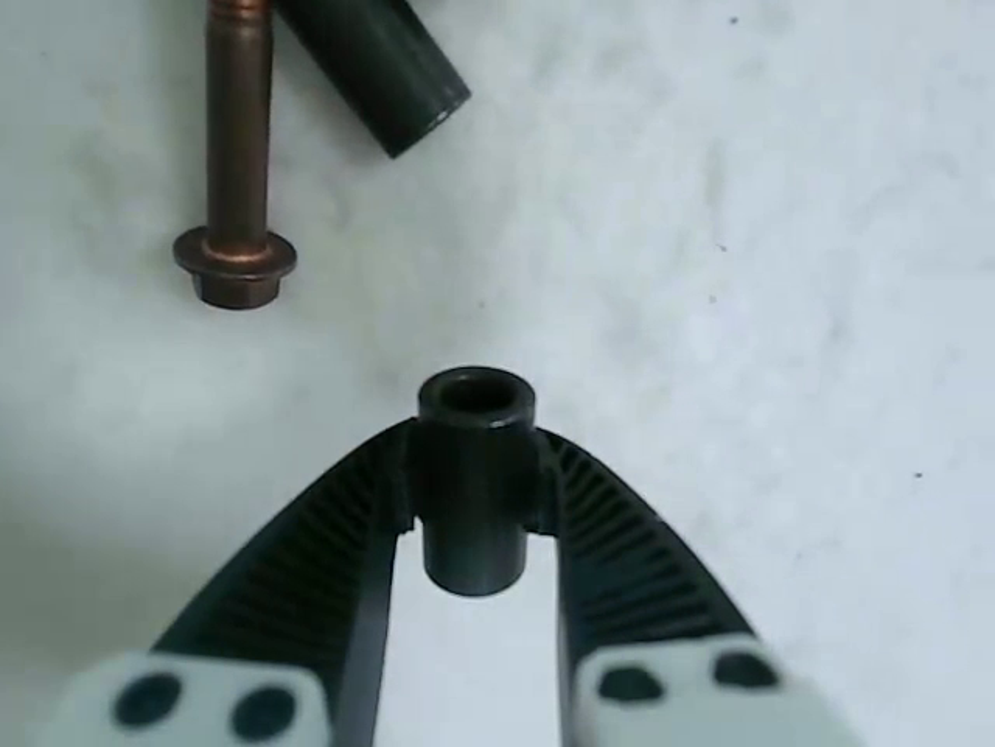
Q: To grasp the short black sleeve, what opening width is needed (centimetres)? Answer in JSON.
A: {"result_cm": 2.6}
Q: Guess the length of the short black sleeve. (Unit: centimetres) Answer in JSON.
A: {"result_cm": 4.2}
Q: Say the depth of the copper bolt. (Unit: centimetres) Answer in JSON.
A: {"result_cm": 11.9}
